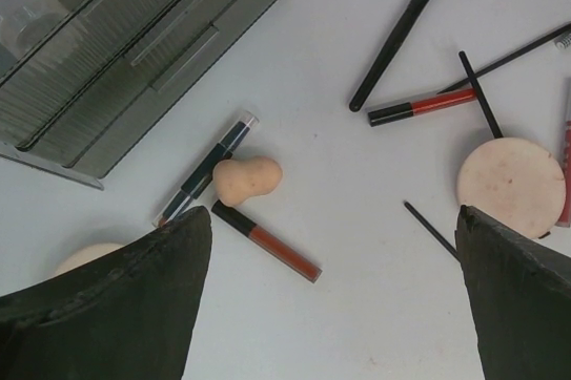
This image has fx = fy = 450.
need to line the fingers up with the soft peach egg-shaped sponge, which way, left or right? left
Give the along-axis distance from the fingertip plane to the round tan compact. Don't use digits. fourteen centimetres
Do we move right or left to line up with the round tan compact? right
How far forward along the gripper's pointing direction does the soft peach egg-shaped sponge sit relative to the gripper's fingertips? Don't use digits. fourteen centimetres
